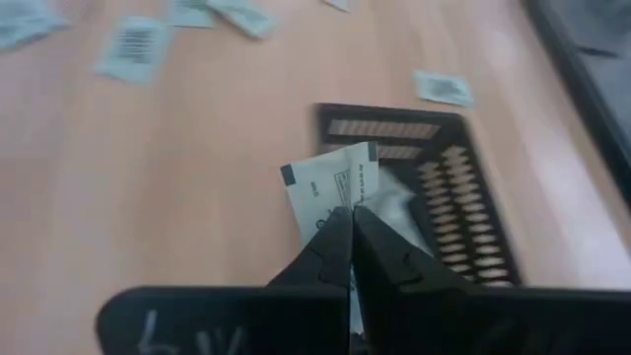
### Tell me how far into the scene the tray at x=423, y=177 sits, measured from the camera. Round it.
approximately 25 centimetres

### Depth of the surface at x=1, y=56 from the viewer? Round it.
approximately 20 centimetres

### Tell me how far it is between the surface at x=543, y=163 and the tray at x=423, y=177. Round it.
approximately 15 centimetres

### Guess how far the surface at x=70, y=156 is from the lens. Round it.
approximately 19 centimetres

### What's the camera's distance to the surface at x=563, y=193? Round it.
approximately 30 centimetres

### farther from camera: the surface at x=324, y=86 or the surface at x=543, y=163?
the surface at x=543, y=163

### How far away does the surface at x=18, y=196 sit from the point where this was shot? Round it.
approximately 17 centimetres

### If I'm looking through this camera, how far away is the surface at x=511, y=43? Round it.
approximately 38 centimetres

